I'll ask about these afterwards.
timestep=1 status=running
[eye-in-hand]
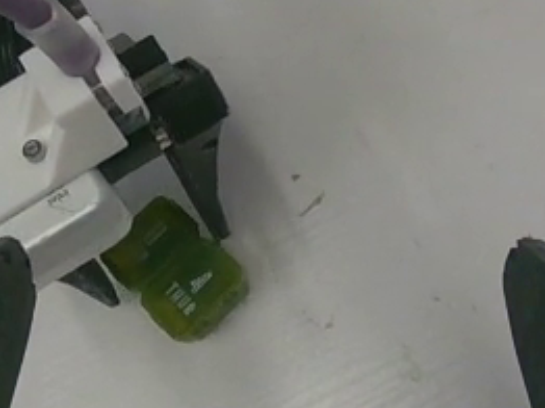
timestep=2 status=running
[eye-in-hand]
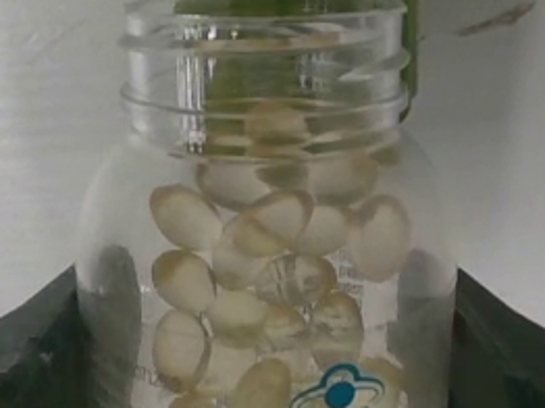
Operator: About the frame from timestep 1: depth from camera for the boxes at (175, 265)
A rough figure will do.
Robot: 353 millimetres.
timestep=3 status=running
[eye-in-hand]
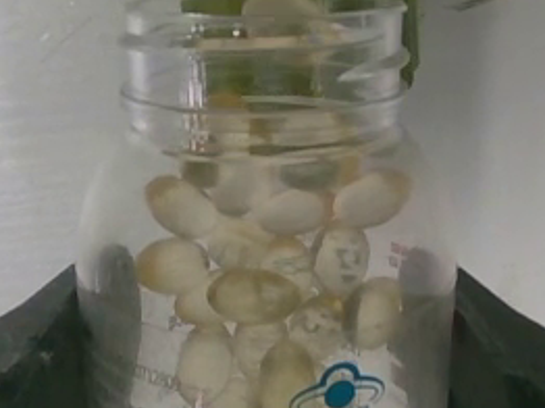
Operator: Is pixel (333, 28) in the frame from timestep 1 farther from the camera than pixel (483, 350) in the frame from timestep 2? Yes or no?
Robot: Yes.
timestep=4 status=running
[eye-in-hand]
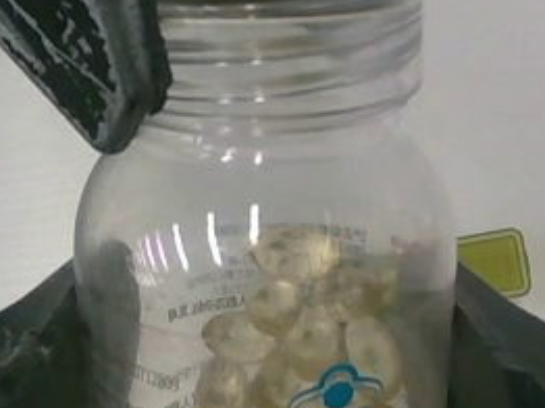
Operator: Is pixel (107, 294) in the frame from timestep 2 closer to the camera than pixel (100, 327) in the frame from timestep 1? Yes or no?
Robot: Yes.
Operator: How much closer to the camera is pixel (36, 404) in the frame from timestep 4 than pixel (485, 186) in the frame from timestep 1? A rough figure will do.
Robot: 276 millimetres.
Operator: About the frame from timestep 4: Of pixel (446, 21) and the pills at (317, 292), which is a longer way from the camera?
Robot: Pixel (446, 21).
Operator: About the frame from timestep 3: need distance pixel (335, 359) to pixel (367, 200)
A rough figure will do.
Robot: 18 millimetres.
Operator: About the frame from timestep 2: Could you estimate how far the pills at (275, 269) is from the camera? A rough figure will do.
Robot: 93 millimetres.
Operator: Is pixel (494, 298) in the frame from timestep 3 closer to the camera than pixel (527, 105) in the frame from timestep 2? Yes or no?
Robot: Yes.
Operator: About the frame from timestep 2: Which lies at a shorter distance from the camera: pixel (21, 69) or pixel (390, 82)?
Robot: Pixel (390, 82).
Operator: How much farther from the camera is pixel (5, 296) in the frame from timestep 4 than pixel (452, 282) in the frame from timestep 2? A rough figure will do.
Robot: 261 millimetres.
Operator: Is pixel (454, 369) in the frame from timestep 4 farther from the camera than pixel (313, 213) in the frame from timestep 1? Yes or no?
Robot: No.
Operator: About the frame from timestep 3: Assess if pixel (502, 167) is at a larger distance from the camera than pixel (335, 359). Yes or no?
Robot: Yes.
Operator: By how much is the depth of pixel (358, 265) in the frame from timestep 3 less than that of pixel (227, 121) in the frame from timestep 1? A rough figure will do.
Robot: 309 millimetres.
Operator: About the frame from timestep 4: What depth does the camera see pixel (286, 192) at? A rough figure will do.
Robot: 91 millimetres.
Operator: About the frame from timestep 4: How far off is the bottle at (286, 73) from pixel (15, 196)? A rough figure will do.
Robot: 329 millimetres.
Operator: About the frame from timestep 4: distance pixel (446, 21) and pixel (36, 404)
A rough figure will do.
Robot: 358 millimetres.
